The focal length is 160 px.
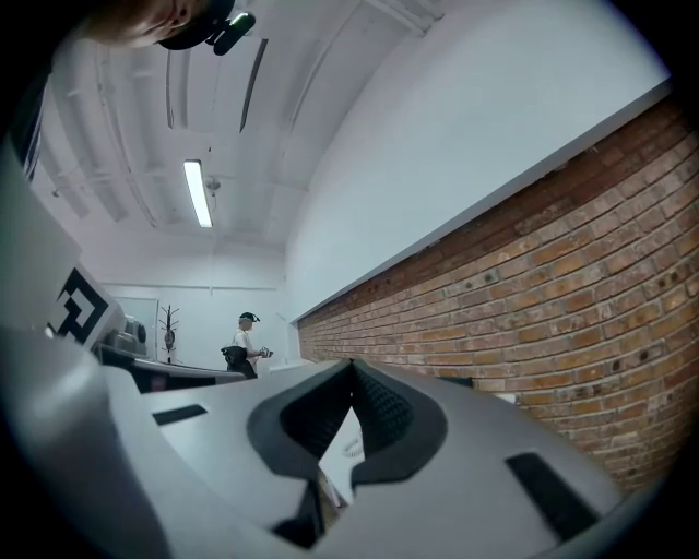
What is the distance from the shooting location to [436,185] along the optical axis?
56.7 cm

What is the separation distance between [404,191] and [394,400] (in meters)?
0.837

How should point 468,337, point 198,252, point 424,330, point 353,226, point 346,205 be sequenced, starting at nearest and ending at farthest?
point 468,337
point 424,330
point 353,226
point 346,205
point 198,252

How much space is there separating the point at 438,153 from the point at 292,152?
1.938m

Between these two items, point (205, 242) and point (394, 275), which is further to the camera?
point (205, 242)

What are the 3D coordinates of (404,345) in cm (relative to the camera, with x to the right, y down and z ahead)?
(30.1, 37.1, 86.4)

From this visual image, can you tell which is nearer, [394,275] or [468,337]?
[468,337]

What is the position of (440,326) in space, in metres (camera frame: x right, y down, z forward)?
(0.413, 0.219, 0.689)

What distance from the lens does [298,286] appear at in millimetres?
2347

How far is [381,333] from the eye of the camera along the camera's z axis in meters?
1.032

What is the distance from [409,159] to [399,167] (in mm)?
68

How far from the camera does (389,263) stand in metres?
0.867

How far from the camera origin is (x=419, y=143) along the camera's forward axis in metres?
0.610

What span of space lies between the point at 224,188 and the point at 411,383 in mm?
3041

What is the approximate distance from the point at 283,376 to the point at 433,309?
30.96 inches

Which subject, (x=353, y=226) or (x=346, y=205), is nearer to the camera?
(x=353, y=226)

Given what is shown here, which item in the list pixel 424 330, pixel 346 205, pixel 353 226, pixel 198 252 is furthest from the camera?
pixel 198 252

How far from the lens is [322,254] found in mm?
1567

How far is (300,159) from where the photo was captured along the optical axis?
1833 millimetres

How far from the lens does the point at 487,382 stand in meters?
0.471

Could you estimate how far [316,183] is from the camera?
75.97 inches

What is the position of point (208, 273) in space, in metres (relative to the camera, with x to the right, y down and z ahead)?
(-2.786, -0.116, 2.634)

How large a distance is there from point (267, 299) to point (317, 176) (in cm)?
238.0
